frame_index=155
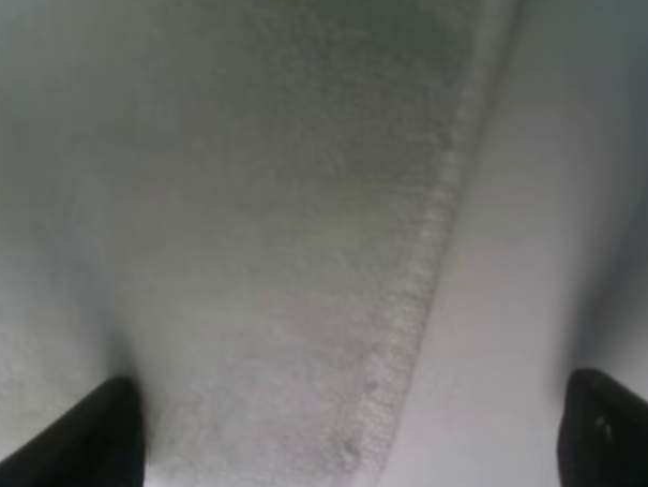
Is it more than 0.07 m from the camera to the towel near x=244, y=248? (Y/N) Y
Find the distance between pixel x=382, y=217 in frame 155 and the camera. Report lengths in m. about 0.110 m
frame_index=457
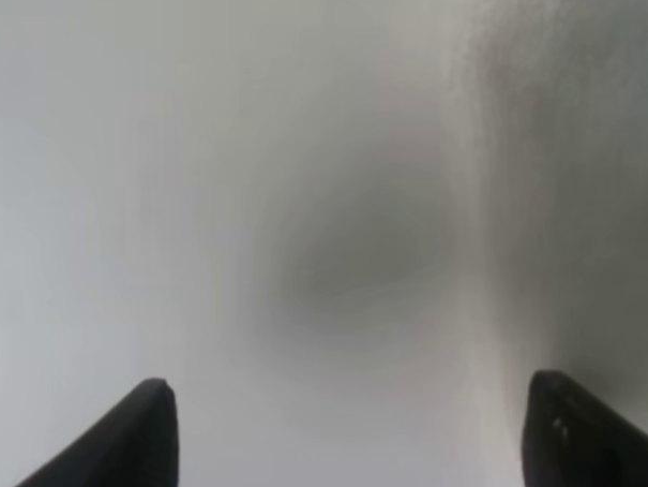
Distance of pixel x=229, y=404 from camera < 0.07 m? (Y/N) N
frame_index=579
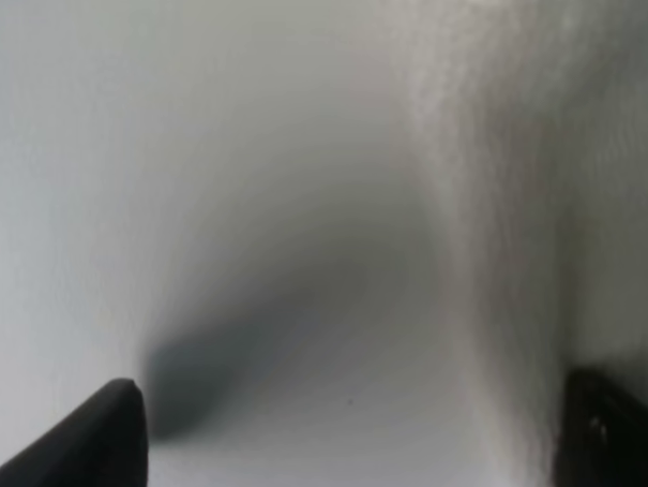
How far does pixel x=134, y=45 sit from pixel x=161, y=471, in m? about 0.077 m
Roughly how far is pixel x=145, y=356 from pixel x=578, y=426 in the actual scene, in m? about 0.074 m
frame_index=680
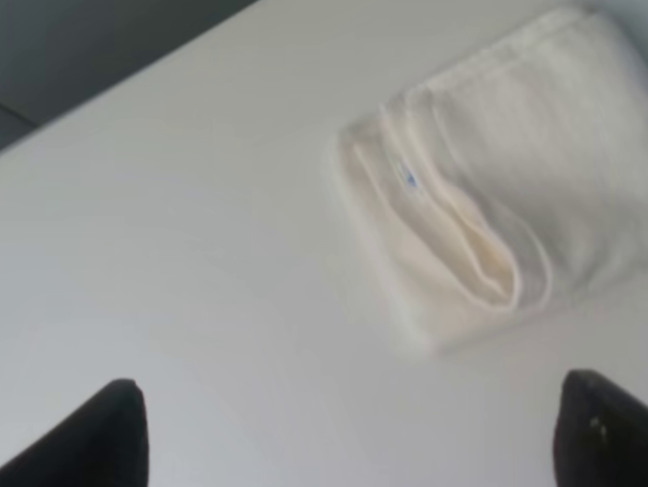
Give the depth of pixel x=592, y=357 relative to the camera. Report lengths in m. about 0.424 m
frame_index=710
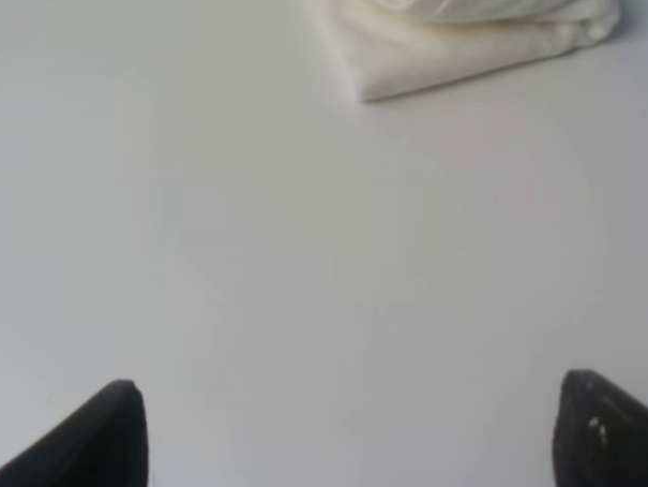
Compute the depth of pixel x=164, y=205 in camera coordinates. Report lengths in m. about 0.454 m
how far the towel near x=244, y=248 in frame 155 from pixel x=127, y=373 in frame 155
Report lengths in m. about 0.035 m
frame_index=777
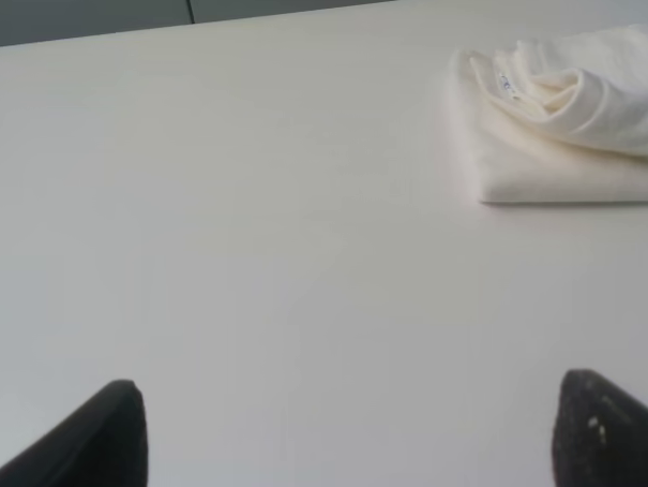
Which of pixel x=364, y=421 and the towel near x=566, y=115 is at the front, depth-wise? pixel x=364, y=421
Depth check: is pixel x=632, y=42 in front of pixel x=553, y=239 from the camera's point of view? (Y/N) N
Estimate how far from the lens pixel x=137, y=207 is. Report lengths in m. about 0.499 m
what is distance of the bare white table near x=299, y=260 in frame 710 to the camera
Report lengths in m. about 0.431 m
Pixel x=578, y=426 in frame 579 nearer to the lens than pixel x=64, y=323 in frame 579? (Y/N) Y
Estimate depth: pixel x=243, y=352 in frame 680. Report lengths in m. about 0.445 m
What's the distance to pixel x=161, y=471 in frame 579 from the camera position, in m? about 0.123 m
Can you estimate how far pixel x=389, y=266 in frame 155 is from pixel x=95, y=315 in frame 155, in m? about 0.054 m
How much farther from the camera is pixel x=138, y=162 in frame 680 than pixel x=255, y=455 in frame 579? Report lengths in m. 0.348 m
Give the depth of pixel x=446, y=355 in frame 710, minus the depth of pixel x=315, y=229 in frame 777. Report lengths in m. -0.084 m
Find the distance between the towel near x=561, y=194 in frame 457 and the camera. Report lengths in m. about 0.125 m
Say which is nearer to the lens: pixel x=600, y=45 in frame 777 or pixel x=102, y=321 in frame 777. pixel x=102, y=321 in frame 777
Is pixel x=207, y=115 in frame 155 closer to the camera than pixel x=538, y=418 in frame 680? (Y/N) Y
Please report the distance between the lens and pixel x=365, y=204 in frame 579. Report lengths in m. about 0.111 m
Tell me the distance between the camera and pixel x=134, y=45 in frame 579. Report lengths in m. about 0.108 m
